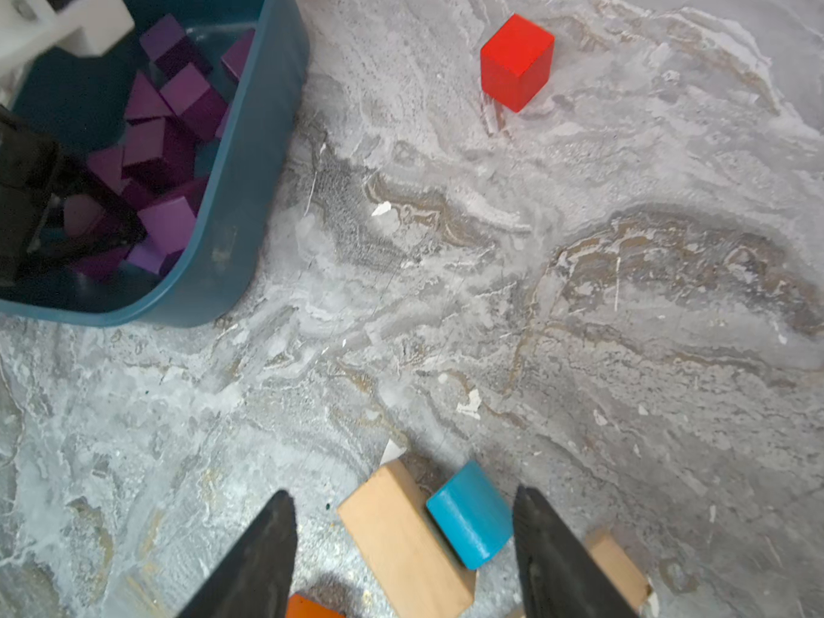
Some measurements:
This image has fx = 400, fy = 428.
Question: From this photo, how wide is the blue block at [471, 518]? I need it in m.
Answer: about 0.028 m

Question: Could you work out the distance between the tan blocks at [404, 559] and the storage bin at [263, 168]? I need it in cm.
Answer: about 20.7 cm

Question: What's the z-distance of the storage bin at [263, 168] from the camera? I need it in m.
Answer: about 0.243 m

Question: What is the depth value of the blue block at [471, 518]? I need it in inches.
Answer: about 6.6 in

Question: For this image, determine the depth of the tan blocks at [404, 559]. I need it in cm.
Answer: about 16.8 cm

